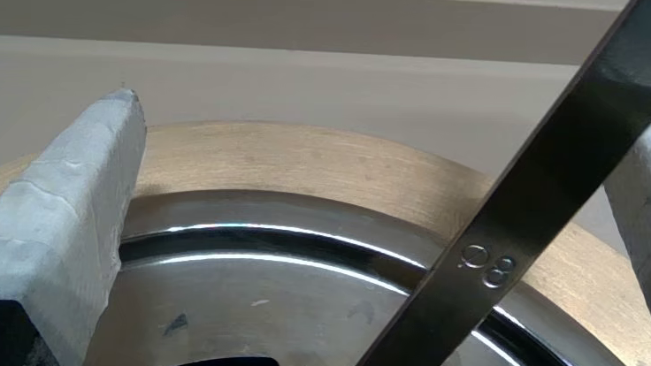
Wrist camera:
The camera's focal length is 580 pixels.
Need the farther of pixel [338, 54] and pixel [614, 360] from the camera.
pixel [338, 54]
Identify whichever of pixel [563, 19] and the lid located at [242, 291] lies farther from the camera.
pixel [563, 19]
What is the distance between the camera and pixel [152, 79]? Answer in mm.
approximately 209 millimeters
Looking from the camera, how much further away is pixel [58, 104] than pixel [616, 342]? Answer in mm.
approximately 40 millimeters
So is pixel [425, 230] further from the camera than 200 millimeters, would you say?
no
